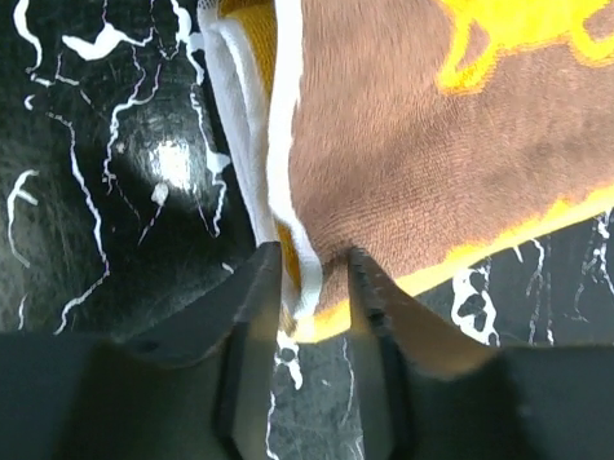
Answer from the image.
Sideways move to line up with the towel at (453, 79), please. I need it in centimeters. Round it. Looks like 5 centimeters to the right.
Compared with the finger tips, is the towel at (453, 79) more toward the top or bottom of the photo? The towel at (453, 79) is closer to the top edge than the finger tips.
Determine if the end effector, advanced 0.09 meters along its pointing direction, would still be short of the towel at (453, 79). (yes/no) No
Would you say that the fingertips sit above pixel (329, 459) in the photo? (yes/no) Yes.
